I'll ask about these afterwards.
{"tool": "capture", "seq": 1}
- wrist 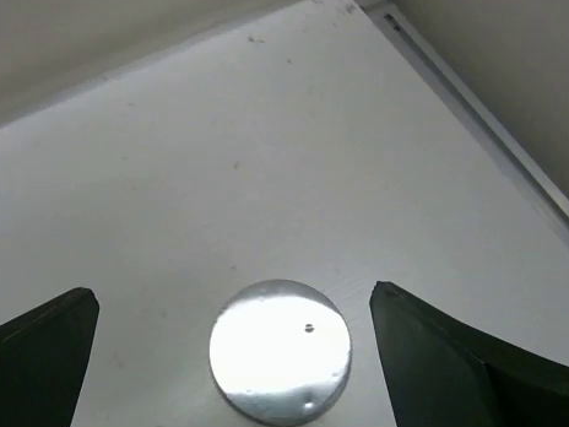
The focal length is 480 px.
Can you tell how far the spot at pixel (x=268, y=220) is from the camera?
38.2 centimetres.
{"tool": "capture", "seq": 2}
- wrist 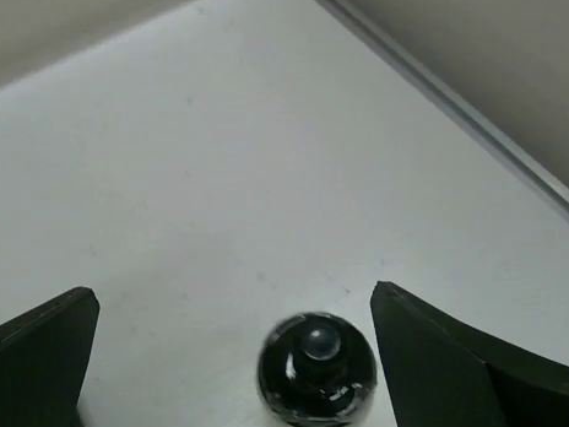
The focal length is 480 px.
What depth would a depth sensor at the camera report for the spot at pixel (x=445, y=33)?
49.5 centimetres.
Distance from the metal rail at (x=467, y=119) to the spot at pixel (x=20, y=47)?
47.1 centimetres.
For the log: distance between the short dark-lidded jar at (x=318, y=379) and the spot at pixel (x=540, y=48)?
34.9 centimetres.
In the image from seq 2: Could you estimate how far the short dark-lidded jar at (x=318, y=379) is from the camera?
21.0 centimetres.
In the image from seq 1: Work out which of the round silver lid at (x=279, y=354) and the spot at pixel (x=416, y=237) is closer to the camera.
The round silver lid at (x=279, y=354).
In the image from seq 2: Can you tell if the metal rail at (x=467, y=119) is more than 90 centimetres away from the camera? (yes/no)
No.
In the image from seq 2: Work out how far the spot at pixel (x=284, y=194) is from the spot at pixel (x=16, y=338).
32.8 centimetres.
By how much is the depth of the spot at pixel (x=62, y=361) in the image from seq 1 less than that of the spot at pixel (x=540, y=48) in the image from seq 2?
29.8 centimetres.
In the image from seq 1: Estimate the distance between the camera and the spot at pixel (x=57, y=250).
36.6 centimetres.
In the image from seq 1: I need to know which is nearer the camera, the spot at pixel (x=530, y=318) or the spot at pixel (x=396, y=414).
The spot at pixel (x=396, y=414).
